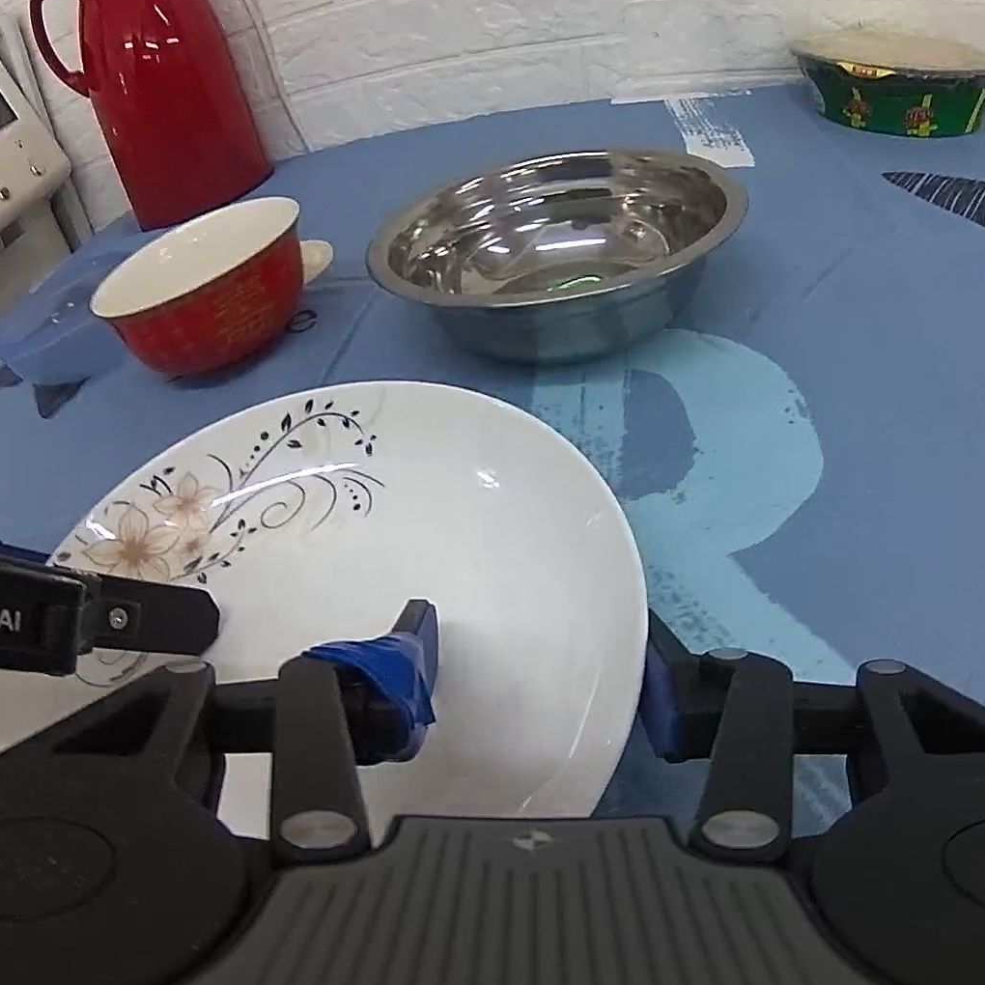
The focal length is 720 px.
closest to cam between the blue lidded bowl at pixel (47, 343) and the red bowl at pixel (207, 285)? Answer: The red bowl.
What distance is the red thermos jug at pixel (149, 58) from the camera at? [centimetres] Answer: Approximately 46.4 cm.
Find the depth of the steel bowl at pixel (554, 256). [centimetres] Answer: Approximately 29.7 cm.
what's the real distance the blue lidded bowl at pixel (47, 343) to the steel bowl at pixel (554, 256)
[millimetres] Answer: Approximately 264 mm.
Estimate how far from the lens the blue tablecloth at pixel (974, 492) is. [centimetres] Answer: Approximately 17.9 cm.
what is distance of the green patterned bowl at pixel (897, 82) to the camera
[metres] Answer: Approximately 0.369 m.
